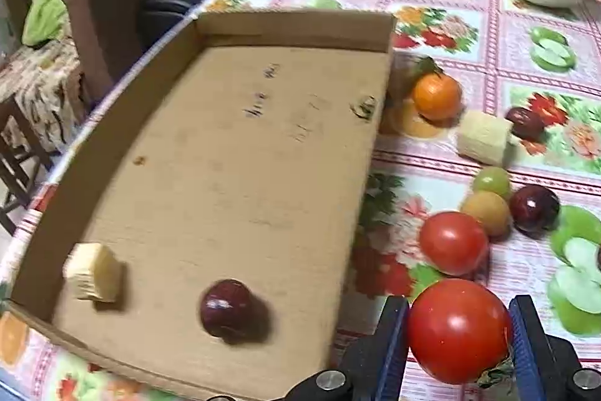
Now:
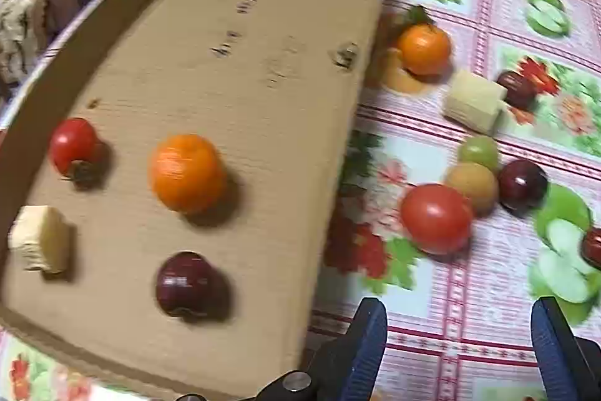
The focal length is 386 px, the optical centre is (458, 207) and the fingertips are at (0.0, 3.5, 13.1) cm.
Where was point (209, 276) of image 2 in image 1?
[249, 300]
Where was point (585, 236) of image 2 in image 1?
[600, 249]
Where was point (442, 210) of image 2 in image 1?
[456, 233]
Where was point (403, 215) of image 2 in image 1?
[422, 242]
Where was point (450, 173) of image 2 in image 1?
[464, 203]
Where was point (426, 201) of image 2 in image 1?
[442, 227]
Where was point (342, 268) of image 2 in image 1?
[371, 294]
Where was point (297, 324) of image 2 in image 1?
[328, 341]
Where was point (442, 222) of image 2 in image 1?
[456, 244]
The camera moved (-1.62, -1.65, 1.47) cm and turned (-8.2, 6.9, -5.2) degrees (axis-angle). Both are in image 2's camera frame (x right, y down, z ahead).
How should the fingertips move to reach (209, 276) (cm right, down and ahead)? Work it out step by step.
In image 1: (249, 300)
Lens distortion: large, but it has little effect on this depth
Corrected for the turn = (249, 300) rotated by (8.2, -6.9, 5.2) degrees = (184, 226)
Shift in y = 226 - 276 = -50 px
Pixels from centre = 226 - 207 = 19 px
Depth = (focal length * move down - pixels from centre * move ahead) / shift = (386 * (-1.65) - 19 * 1.47) / (-50) = (-636.9 - 27.93) / (-50) = -664.83 / (-50) = 13.3 cm
Right of the camera: about -10.2 cm
Down from the camera: about 2.8 cm
From the fingertips = (right, down, depth) - fingertips = (-10.2, 2.8, 13.3) - (0.0, 3.5, 13.1) = (-10.2, -0.7, 0.2) cm
Is that point where the fingertips would close? no
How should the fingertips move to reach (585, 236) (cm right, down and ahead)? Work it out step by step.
In image 1: (600, 249)
Lens distortion: small
Corrected for the turn = (600, 249) rotated by (8.2, -6.9, 5.2) degrees = (547, 203)
Shift in x = 547 - 585 = -38 px
Pixels from centre = 547 - 458 = 89 px
Depth = (focal length * move right - pixels from centre * move ahead) / shift = (386 * (-1.62) - 89 * 1.47) / (-38) = (-625.32 - 130.83) / (-38) = -756.15 / (-38) = 19.9 cm
Right of the camera: about 6.9 cm
Down from the camera: about 1.6 cm
From the fingertips = (right, down, depth) - fingertips = (6.9, 1.6, 19.9) - (0.0, 3.5, 13.1) = (6.9, -1.9, 6.8) cm
Is that point where the fingertips would close? no
